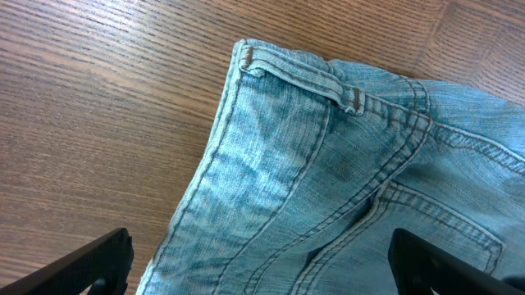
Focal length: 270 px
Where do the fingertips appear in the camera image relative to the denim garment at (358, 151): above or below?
below

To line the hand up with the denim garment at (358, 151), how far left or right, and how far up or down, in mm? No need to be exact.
right: 50mm; up: 10mm

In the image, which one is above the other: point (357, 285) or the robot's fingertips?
the robot's fingertips

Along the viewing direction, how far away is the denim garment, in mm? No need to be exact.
139mm

